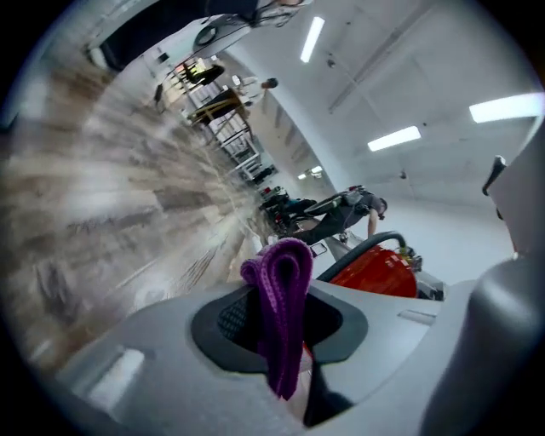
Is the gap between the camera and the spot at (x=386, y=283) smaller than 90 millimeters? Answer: No.
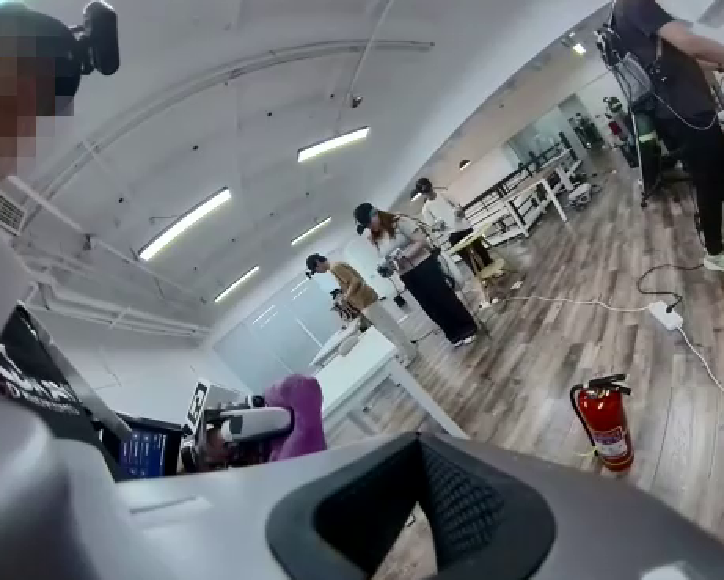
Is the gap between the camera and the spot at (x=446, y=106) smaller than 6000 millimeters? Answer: Yes.
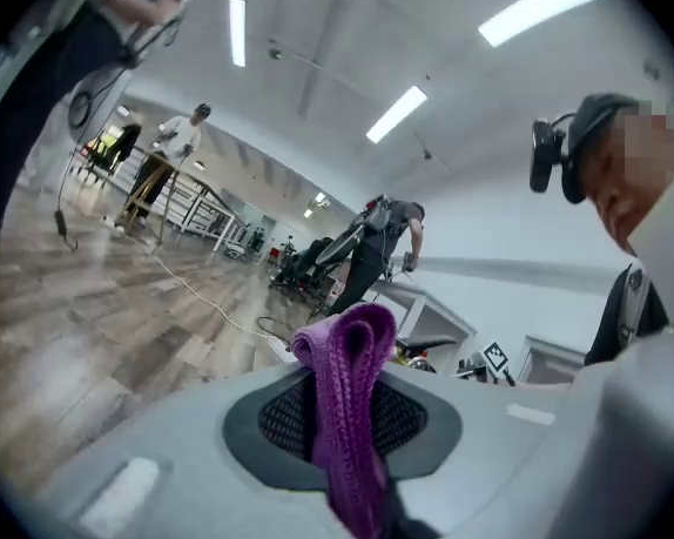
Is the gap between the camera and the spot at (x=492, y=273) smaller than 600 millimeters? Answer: No.
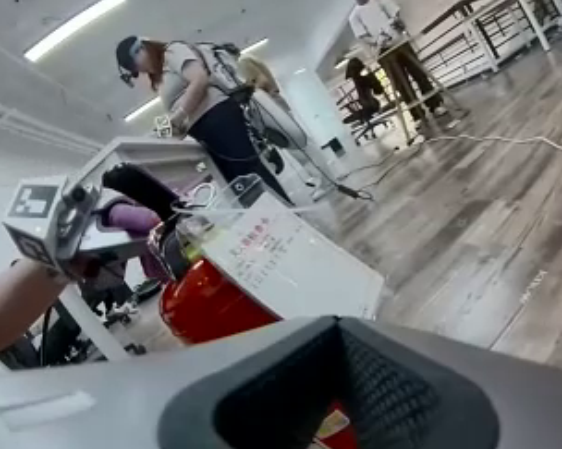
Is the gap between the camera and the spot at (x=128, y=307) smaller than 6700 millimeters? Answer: Yes.
